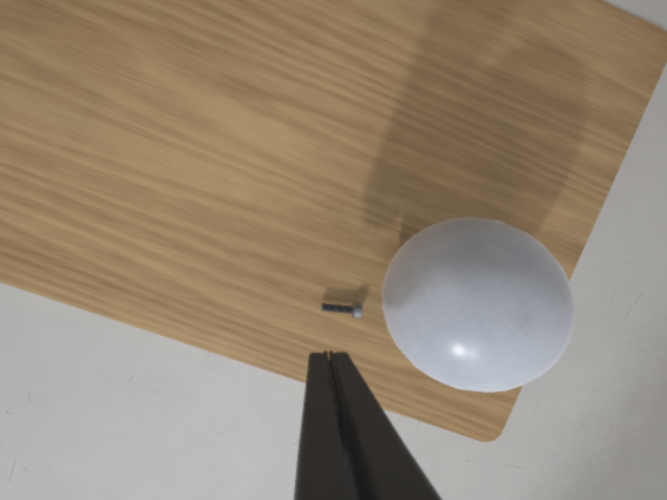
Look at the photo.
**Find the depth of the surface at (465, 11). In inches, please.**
The depth is 6.4 inches.

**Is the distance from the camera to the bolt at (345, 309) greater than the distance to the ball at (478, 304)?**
yes

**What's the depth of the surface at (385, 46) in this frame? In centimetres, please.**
Roughly 15.8 centimetres.

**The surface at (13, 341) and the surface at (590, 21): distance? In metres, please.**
approx 0.313 metres

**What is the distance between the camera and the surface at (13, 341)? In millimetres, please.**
150 millimetres.

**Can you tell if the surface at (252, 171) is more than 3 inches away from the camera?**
yes

